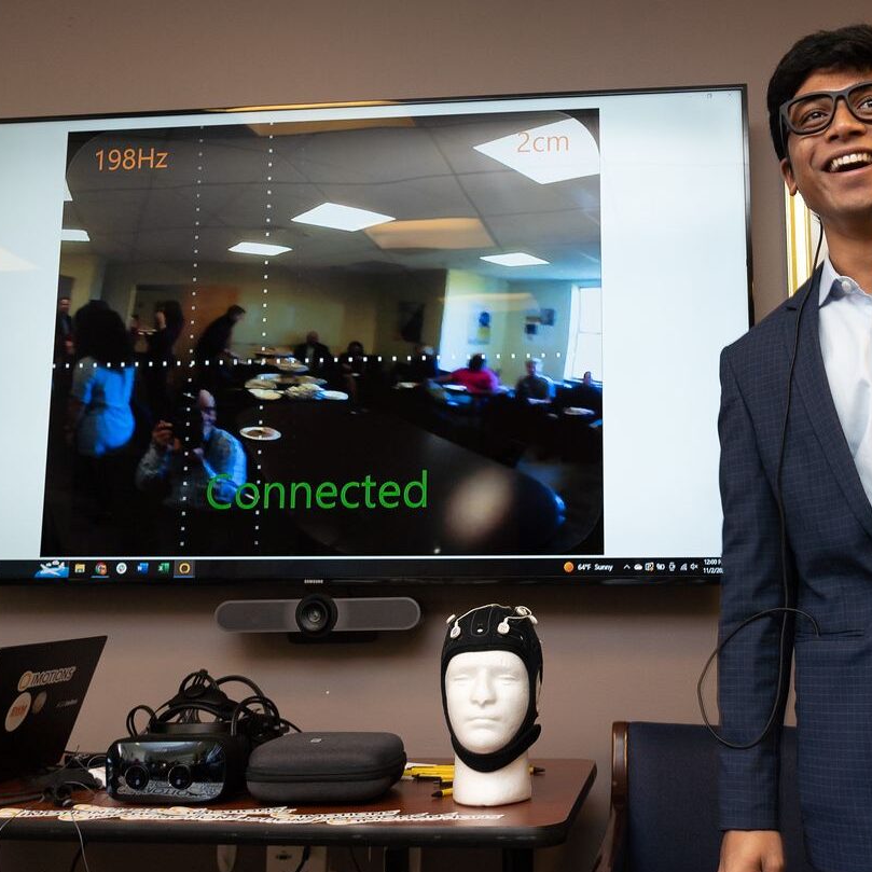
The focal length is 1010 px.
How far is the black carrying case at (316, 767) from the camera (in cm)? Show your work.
Edges: (246, 767), (404, 767)
Actual size ~ 27.1 cm
Size in pixels = 404 - 246 = 158 px
Distance = focal length * actual size / size in pixels = 1010 * 27.1 / 158 = 173.2 cm
